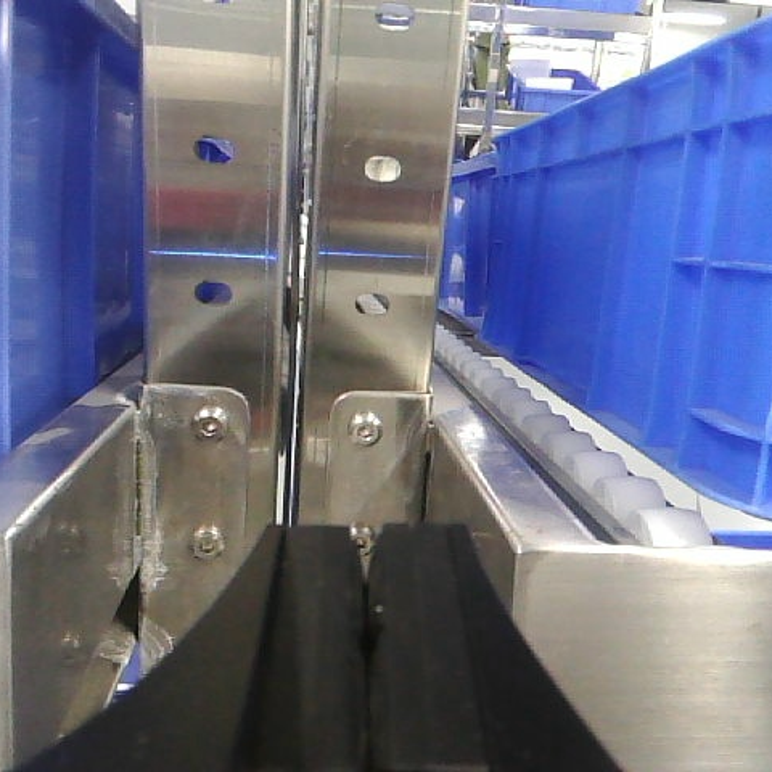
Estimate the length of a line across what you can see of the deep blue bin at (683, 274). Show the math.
Actual size ≈ 16.3 cm
Endpoints: (683, 58), (683, 476)
Apparent size = 476 - 58 = 418 px
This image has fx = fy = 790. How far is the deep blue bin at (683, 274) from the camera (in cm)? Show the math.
Depth = focal length * actual size / apparent size = 790 * 16.3 / 418 = 30.8 cm
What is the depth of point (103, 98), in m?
0.336
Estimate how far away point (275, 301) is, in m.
0.288
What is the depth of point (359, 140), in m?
0.260
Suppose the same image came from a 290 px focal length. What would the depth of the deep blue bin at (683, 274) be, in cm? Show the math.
Depth = focal length * actual size / apparent size = 290 * 16.3 / 418 = 11.3 cm
